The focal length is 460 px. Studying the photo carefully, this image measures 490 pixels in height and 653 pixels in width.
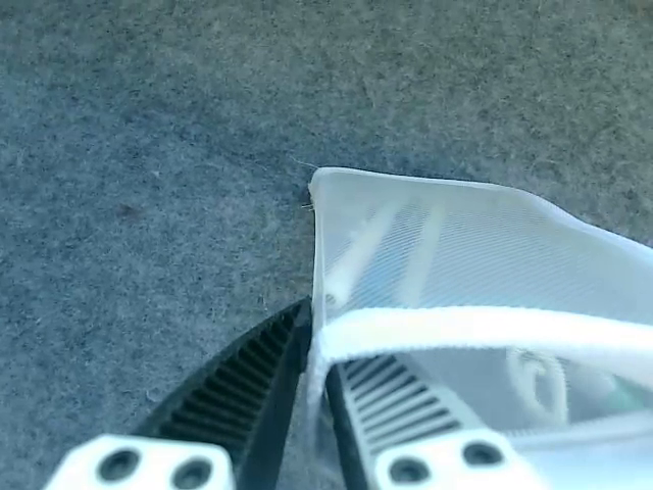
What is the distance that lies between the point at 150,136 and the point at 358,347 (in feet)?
0.792

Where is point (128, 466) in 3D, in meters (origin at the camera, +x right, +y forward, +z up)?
(-0.032, 0.075, -0.036)

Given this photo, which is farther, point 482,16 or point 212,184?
point 482,16

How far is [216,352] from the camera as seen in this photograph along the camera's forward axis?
0.892 ft

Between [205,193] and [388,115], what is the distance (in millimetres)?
128

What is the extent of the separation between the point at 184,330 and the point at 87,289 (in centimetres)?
6.4

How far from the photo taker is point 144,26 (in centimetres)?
31.2

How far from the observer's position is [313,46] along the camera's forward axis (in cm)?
31.0

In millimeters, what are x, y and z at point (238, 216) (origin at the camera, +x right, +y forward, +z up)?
(-54, 287, 18)

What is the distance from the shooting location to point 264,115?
30.1 cm

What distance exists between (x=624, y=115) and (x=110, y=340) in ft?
1.161

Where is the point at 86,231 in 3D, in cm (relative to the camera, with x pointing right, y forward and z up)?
(-14.7, 28.5, 0.9)

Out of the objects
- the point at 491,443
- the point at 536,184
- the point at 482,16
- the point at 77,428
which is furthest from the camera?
the point at 482,16

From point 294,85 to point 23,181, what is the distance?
182 millimetres

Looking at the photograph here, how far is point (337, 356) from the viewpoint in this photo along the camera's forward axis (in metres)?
0.110

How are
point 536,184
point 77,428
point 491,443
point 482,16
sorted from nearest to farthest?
point 491,443, point 77,428, point 536,184, point 482,16

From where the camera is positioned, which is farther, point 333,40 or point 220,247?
point 333,40

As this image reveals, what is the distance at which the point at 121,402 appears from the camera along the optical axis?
10.48 inches

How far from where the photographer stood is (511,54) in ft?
1.019

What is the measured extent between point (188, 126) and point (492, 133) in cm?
19.7

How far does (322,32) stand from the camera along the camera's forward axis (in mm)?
313

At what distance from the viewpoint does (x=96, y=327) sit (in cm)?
27.4

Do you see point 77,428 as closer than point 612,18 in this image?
Yes
